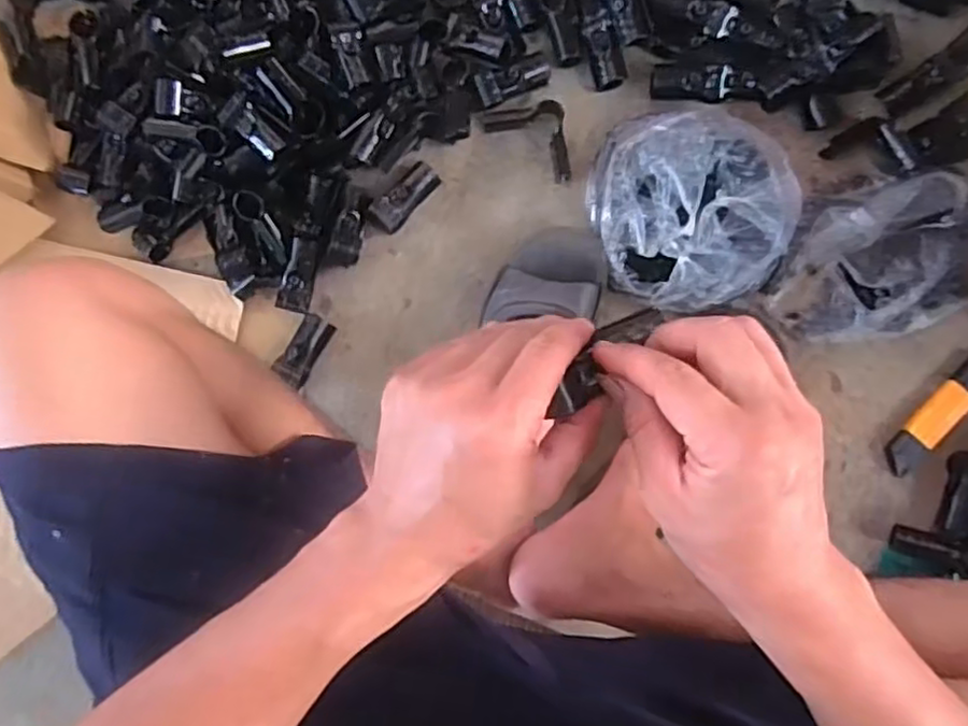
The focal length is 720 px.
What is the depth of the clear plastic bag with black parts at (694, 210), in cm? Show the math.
Edge pixels: (585, 199), (804, 199)
Actual size ≈ 21.7 cm
Size in pixels = 804 - 585 = 219 px
Depth = focal length * actual size / size in pixels = 720 * 21.7 / 219 = 71.3 cm
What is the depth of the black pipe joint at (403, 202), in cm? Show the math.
Edge pixels: (430, 165), (374, 227)
Actual size ≈ 8.6 cm
Size in pixels = sqrt((430 - 374)^2 + (227 - 165)^2) = 84 px
Depth = focal length * actual size / size in pixels = 720 * 8.6 / 84 = 73.7 cm
